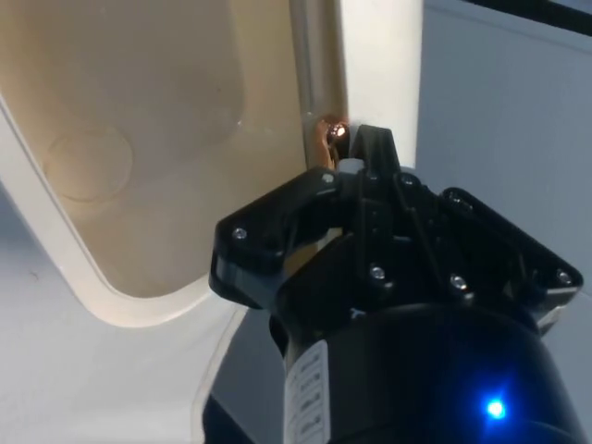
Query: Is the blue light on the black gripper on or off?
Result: It is on
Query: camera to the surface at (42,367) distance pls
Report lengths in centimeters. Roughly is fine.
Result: 54
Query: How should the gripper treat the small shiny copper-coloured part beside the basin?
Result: Grip it gently and precisely
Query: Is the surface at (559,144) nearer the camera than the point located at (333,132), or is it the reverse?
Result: point located at (333,132)
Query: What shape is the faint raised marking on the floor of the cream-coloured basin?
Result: Circle
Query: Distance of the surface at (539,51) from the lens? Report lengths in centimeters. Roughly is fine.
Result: 105
